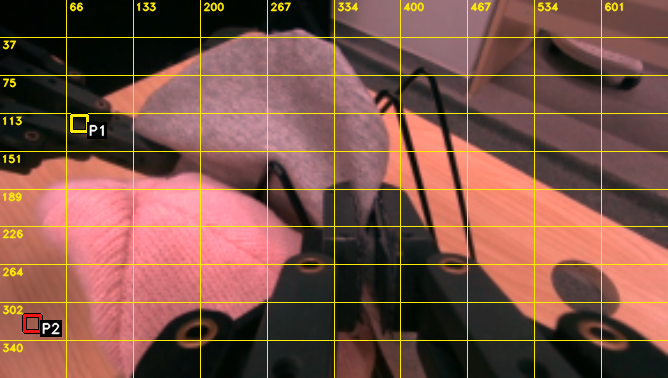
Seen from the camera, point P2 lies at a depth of 11 in.
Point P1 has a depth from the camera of 7 in.
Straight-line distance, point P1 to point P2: 8 in.
